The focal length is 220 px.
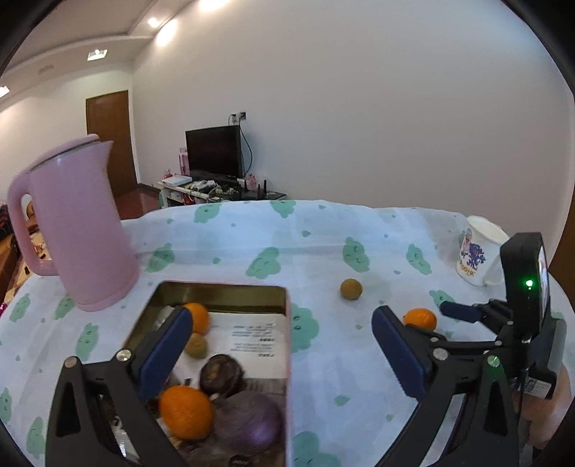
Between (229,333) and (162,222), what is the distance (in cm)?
24.2

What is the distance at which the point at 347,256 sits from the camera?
0.340 metres

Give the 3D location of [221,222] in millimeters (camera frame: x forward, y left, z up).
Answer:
(352, 99, 38)

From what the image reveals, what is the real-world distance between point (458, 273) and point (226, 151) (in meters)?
1.725

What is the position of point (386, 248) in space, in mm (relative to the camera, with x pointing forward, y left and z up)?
(348, -180, -4)

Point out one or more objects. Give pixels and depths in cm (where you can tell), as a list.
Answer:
- pink tin box (286, 345): 20.1 cm
- tall pink kettle (77, 226)
- loose orange (421, 319): 19.6 cm
- small green-brown fruit (351, 289): 26.0 cm
- white printed mug (476, 253)

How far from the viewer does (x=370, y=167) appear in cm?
117.7

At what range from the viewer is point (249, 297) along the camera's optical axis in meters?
0.233

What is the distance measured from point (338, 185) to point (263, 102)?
844mm

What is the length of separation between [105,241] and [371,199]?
4.373 ft

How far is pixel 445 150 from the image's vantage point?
858mm

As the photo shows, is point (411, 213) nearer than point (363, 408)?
No

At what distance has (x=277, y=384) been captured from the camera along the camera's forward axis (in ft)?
0.555

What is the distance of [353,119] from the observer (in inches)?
43.27

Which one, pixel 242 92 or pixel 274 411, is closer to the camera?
pixel 274 411

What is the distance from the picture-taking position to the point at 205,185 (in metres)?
1.780

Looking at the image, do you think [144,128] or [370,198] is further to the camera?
[144,128]

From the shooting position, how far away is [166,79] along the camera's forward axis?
1875mm
